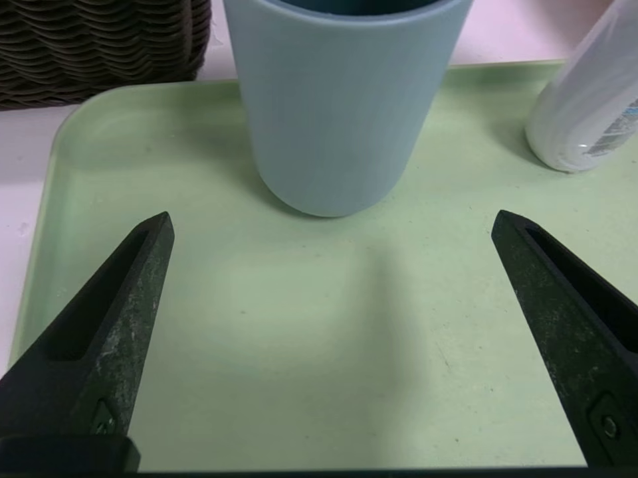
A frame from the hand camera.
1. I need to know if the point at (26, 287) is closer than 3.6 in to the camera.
nope
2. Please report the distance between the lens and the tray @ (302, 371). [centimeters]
16.5 cm
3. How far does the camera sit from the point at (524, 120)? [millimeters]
225 mm
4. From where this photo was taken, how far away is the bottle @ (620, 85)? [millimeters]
166 mm
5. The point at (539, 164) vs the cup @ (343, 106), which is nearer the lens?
the cup @ (343, 106)
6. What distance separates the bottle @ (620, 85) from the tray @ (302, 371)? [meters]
0.162 m
